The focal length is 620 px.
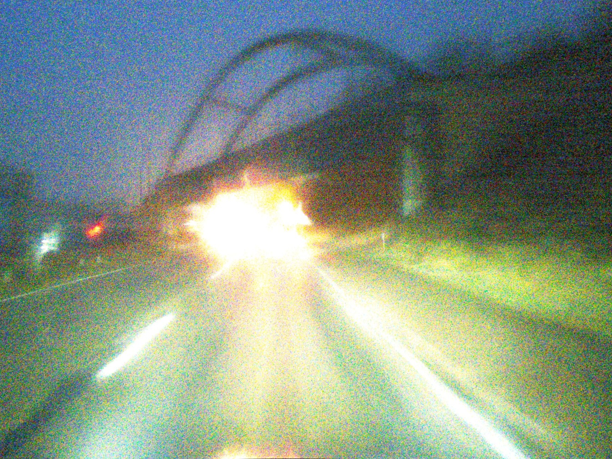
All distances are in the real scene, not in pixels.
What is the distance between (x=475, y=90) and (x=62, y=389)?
24541 mm

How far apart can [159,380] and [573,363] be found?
4.27 metres

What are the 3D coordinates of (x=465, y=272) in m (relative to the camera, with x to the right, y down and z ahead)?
(4.19, 1.07, 16.38)

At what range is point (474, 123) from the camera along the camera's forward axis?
28094mm

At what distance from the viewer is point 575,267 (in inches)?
432

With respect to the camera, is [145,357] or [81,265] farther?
[81,265]

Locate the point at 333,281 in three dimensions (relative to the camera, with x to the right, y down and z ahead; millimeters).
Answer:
(786, 1424, 17897)

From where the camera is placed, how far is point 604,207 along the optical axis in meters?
12.0

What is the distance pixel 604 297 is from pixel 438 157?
20.0 m

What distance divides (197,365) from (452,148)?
79.4ft

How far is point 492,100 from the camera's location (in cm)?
2729

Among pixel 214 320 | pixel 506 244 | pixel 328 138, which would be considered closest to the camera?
pixel 214 320

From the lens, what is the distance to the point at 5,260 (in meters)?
15.4

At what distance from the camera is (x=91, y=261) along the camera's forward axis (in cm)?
2381

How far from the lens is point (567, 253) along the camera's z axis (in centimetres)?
1141

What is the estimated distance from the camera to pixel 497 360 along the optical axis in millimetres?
6683

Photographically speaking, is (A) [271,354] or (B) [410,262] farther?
(B) [410,262]

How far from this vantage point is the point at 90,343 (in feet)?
26.4

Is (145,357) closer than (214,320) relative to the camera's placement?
Yes

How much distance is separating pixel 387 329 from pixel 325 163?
1627 inches

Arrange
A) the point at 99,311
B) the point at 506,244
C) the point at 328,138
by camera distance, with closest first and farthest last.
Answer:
the point at 99,311 → the point at 506,244 → the point at 328,138

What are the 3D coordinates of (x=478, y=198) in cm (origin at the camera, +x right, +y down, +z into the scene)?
(506, -88, 1832)

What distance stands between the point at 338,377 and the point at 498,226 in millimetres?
10097
